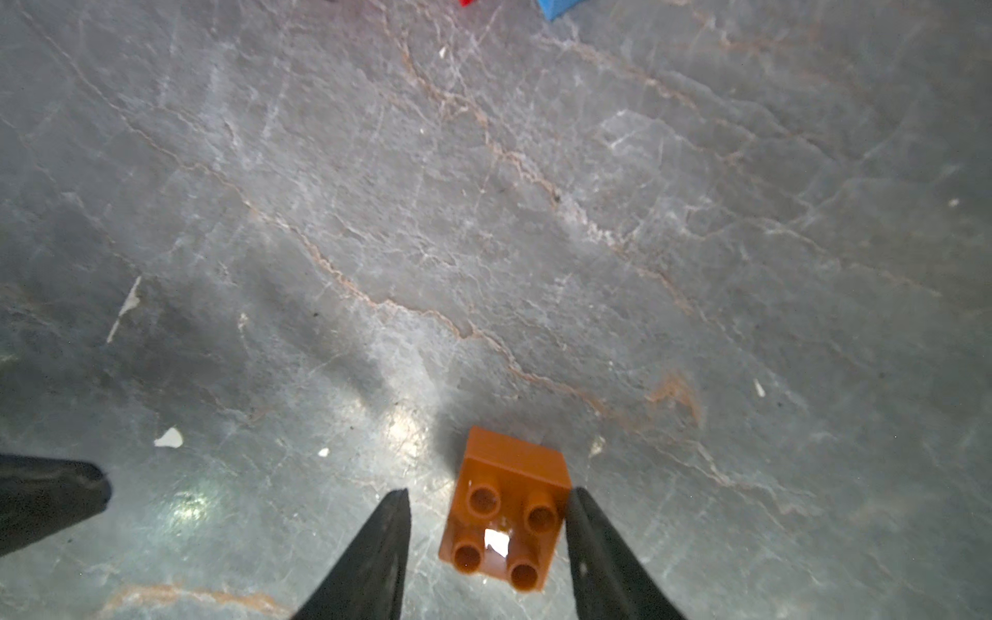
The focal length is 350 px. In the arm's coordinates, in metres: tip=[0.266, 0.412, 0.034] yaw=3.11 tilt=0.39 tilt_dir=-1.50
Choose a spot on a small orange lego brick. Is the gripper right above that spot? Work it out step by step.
Small orange lego brick: pixel (507, 514)
Where the gripper would land: (488, 507)
Gap right in the image ≈ 0.005 m
Gap up in the image ≈ -0.002 m
Image right, in the arm's axes = (cos(yaw), sin(yaw)) = (cos(3.11), sin(3.11)) = (-1.000, 0.032)
Image up, in the arm's axes = (-sin(yaw), cos(yaw)) = (-0.032, -1.000)
Move = gap right × image right + gap up × image up = 0.005 × (-1.000, 0.032) + (-0.002) × (-0.032, -1.000) = (-0.005, 0.002) m
Goal = tip + move = (0.266, 0.412) + (-0.005, 0.002) = (0.261, 0.414) m
Distance to move = √((-0.005)² + 0.002²) = 0.005 m
Lined up (within 0.02 m)? 0.005 < 0.02, so yes
